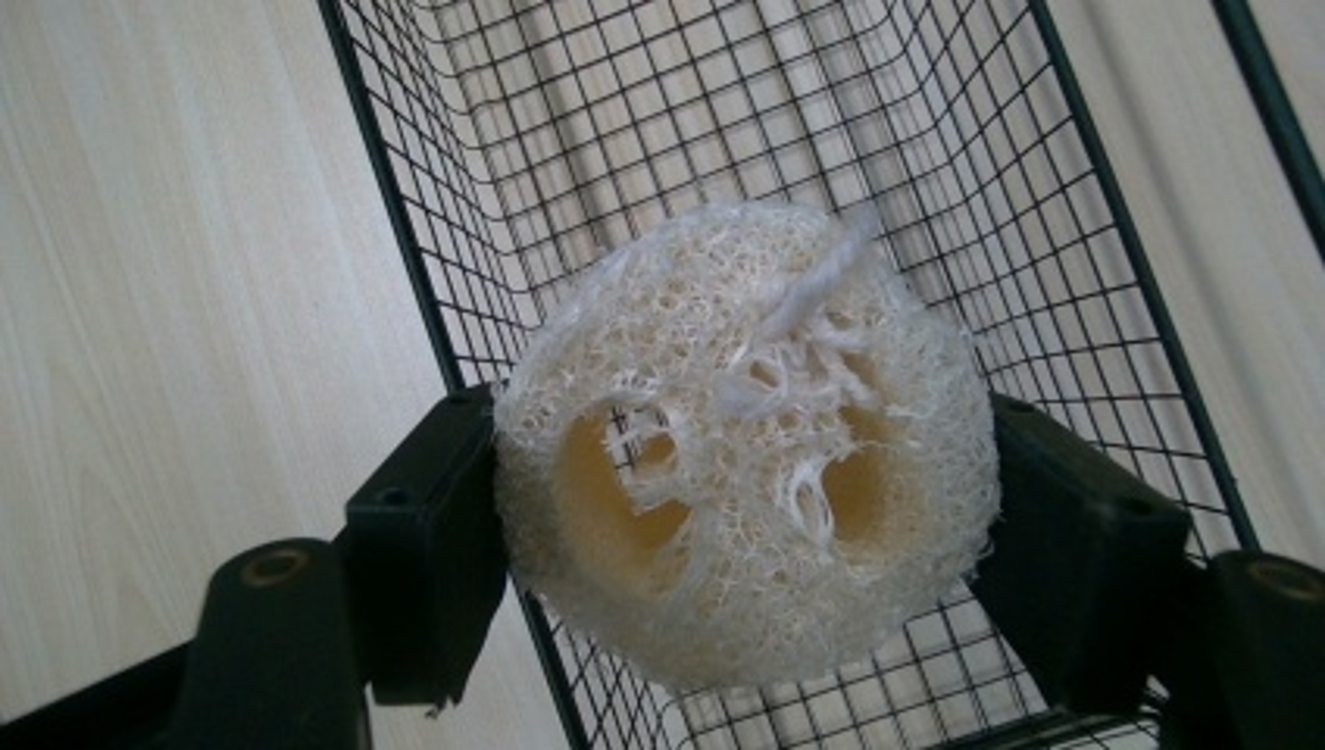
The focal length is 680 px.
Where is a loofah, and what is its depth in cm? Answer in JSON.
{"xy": [748, 457], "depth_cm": 6.8}
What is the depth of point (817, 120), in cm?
21.8
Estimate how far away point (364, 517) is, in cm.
6.5
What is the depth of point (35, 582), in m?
0.243
